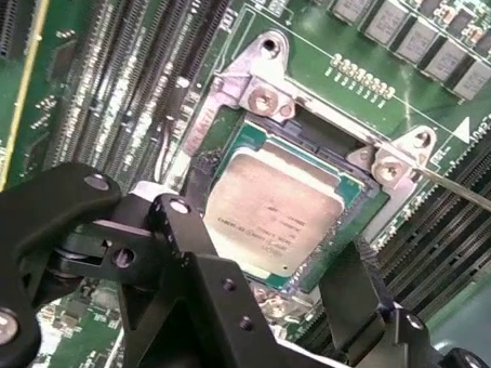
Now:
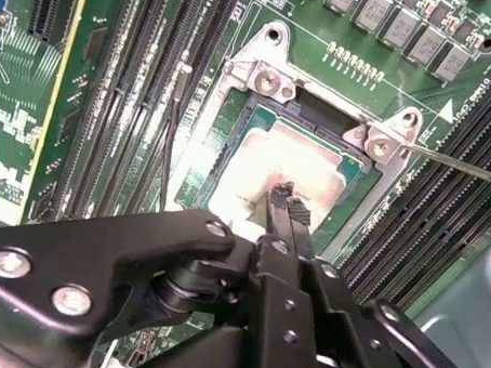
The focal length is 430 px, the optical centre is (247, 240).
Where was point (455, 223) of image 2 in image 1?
[467, 249]
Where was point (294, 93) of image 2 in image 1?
[293, 112]
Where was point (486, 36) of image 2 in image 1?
out of view
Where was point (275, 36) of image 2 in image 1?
[271, 47]
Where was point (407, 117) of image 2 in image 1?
[419, 136]
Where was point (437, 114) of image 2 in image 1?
[452, 133]
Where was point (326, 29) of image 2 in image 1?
[329, 40]
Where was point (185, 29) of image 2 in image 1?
[167, 40]
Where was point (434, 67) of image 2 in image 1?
[452, 84]
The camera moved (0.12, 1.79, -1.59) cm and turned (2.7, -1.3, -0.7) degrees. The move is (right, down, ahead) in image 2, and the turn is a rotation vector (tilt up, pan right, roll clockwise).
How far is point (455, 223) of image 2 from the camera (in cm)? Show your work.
In image 1: (467, 249)
Lens distortion: small
With the camera's turn undone = (467, 249) rotated by (-2.7, 1.3, 0.7) degrees = (480, 272)
Parallax in y = 272 - 223 = 49 px
Pixels from centre = 272 - 240 = 32 px
Depth = (focal length * move down - pixels from centre * move ahead) / parallax = (430 * 1.79 - 32 * (-1.59)) / 49 = (769.7 - (-50.88)) / 49 = 820.58 / 49 = 16.7 cm
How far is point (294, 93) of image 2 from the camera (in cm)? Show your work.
In image 1: (293, 112)
Lens distortion: small
With the camera's turn undone = (293, 112) rotated by (-2.7, 1.3, 0.7) degrees = (304, 134)
Parallax in y = 134 - 93 = 41 px
Pixels from centre = 134 - 240 = -106 px
Depth = (focal length * move down - pixels from centre * move ahead) / parallax = (430 * 1.79 - (-106) * (-1.59)) / 41 = (769.7 - 168.54) / 41 = 601.16 / 41 = 14.7 cm
